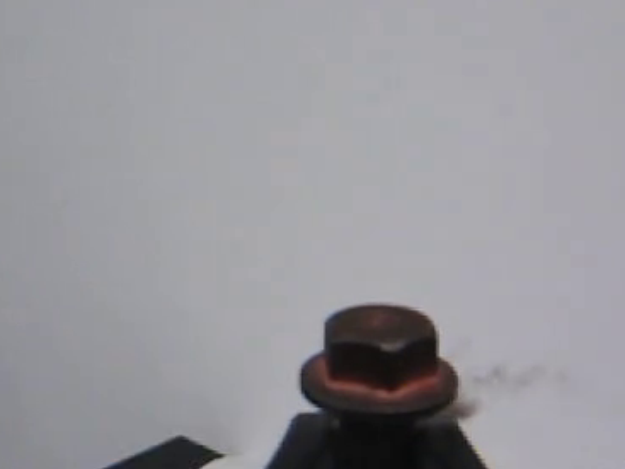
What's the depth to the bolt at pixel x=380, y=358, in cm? 10.7 centimeters from the camera.
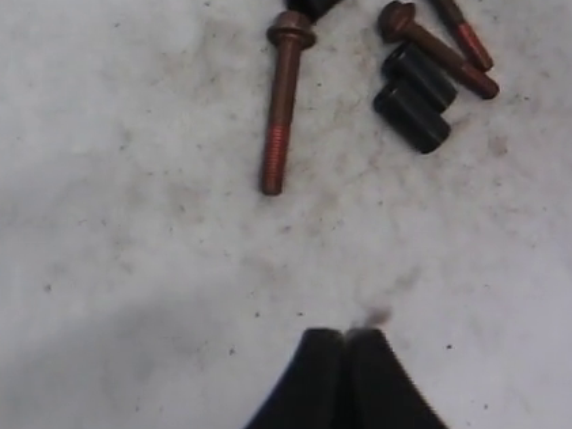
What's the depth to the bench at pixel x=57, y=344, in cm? 22.2 centimeters from the camera.
